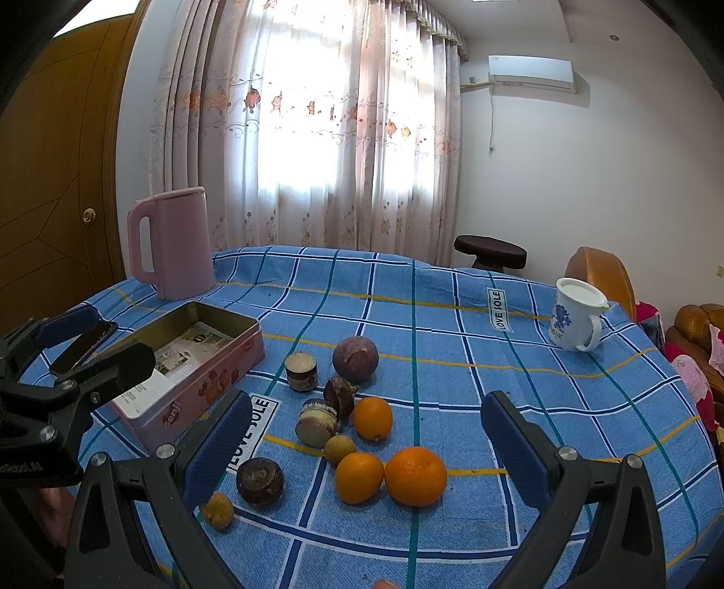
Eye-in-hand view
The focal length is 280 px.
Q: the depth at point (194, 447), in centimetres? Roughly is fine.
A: About 7 centimetres from the camera.
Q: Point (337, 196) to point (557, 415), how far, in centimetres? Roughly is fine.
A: roughly 149 centimetres
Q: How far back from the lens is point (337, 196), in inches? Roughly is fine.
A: The depth is 58 inches.
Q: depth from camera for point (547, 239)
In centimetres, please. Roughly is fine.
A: Close to 200 centimetres.
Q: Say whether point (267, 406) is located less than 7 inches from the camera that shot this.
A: no
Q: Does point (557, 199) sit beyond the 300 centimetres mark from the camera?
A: no
